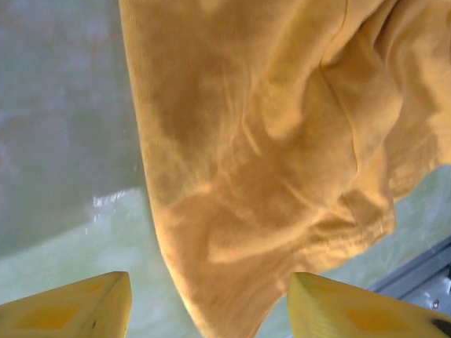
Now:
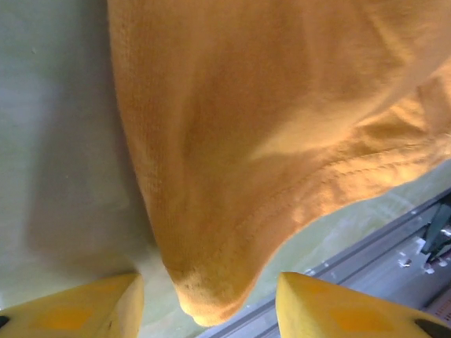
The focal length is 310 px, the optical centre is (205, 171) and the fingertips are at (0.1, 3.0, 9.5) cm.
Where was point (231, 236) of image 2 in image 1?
[233, 306]
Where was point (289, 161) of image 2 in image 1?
[266, 256]
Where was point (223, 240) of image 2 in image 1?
[227, 309]
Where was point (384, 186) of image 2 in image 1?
[342, 258]
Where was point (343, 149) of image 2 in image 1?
[303, 240]
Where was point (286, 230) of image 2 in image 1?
[274, 295]
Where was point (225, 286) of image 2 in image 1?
[232, 336]
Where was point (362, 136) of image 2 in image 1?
[315, 230]
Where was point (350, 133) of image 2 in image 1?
[305, 230]
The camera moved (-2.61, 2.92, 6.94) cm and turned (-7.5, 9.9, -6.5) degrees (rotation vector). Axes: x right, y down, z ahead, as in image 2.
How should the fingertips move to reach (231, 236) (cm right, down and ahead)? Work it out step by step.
In image 1: (233, 306)
Lens distortion: small
With the camera's turn undone = (233, 306) rotated by (7.5, -9.9, 6.5) degrees = (167, 260)
Disparity in x = 167 − 231 = -64 px
Pixels from centre = 167 − 205 = -38 px
Depth = (focal length × move right − pixels from centre × move ahead) ÷ disparity = (310 × (-2.61) − (-38) × 6.94) ÷ (-64) = (-809.1 − (-263.72)) ÷ (-64) = -545.38 ÷ (-64) = 8.5 cm
Right of the camera = (x − centre x) × depth ÷ focal length = (231 − 205) × 8.5 ÷ 310 = 0.7 cm
Down from the camera = (y − centre y) × depth ÷ focal length = (236 − 171) × 8.5 ÷ 310 = 1.8 cm
From the fingertips = (right, down, depth) − fingertips = (0.7, 1.8, 8.5) − (0.1, 3.0, 9.5) = (0.6, -1.2, -1.0) cm
Would closing now pinch that exact spot? maybe
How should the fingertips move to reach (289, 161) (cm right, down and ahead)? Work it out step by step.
In image 1: (266, 256)
Lens distortion: small
With the camera's turn undone = (266, 256) rotated by (7.5, -9.9, 6.5) degrees = (204, 216)
Disparity in x = 204 − 289 = -85 px
Pixels from centre = 204 − 205 = -1 px
Depth = (focal length × move right − pixels from centre × move ahead) ÷ disparity = (310 × (-2.61) − (-1) × 6.94) ÷ (-85) = (-809.1 − (-6.94)) ÷ (-85) = -802.16 ÷ (-85) = 9.4 cm
Right of the camera = (x − centre x) × depth ÷ focal length = (289 − 205) × 9.4 ÷ 310 = 2.5 cm
Down from the camera = (y − centre y) × depth ÷ focal length = (161 − 171) × 9.4 ÷ 310 = -0.3 cm
From the fingertips = (right, down, depth) − fingertips = (2.5, -0.3, 9.4) − (0.1, 3.0, 9.5) = (2.4, -3.3, -0.1) cm
Would closing now pinch that exact spot? no
